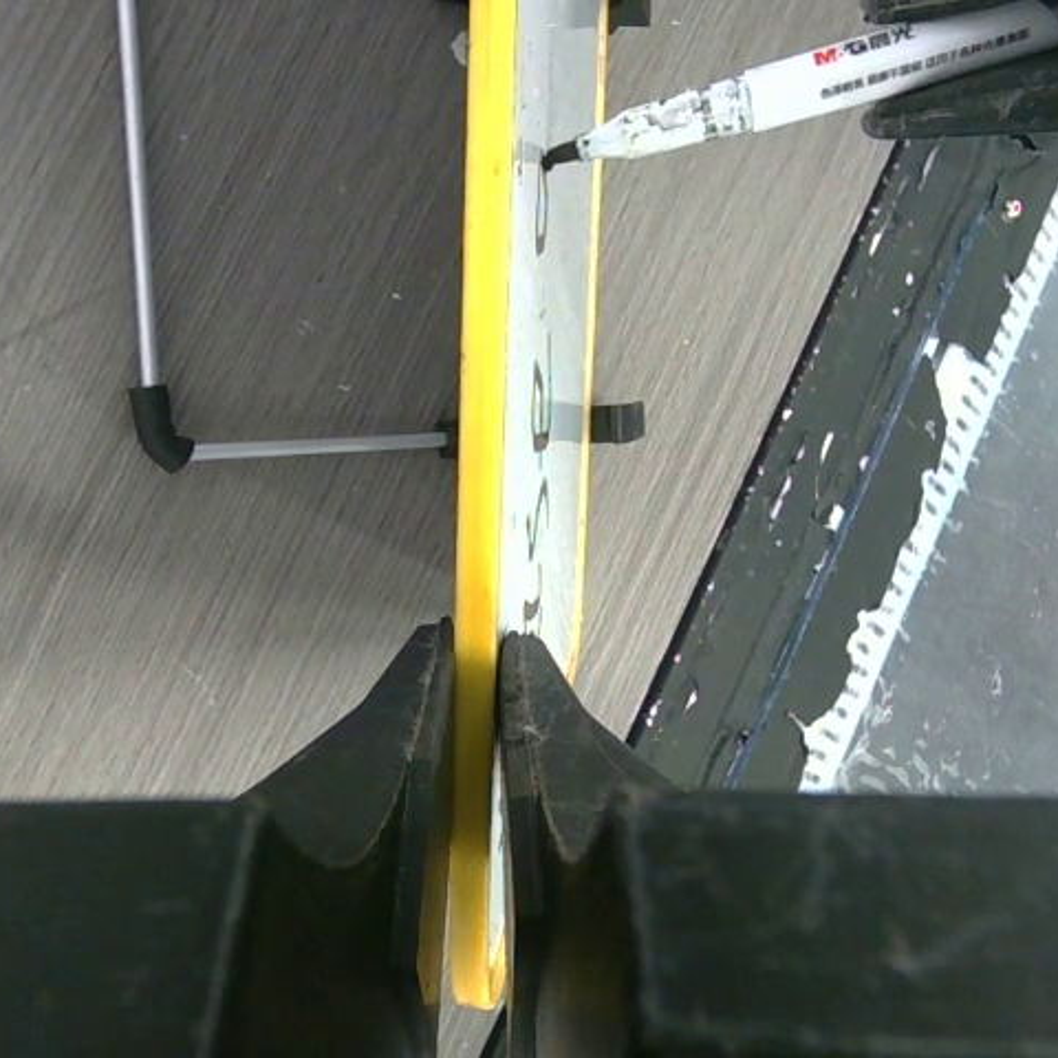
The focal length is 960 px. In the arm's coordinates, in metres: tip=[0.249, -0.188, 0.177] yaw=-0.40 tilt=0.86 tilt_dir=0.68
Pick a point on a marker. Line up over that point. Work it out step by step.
Marker: pixel (904, 56)
Spot straight below the gripper: (219, 529)
Offset right in the image: about 0.063 m
Offset up in the image: about 0.092 m
Image right, in the arm's axes = (cos(yaw), sin(yaw)) = (cos(-0.40), sin(-0.40)) = (0.921, -0.389)
Image up, in the arm's axes = (-sin(yaw), cos(yaw)) = (0.389, 0.921)
Move = offset right * image right + offset up * image up = 0.063 * (0.921, -0.389) + 0.092 * (0.389, 0.921) = (0.094, 0.060) m
New position = tip + move = (0.249, -0.188) + (0.094, 0.060) = (0.343, -0.128) m
Distance to move = sqrt(0.094^2 + 0.060^2) = 0.112 m
Lined up before moving (within 0.02 m)? 0.112 >= 0.02, so no
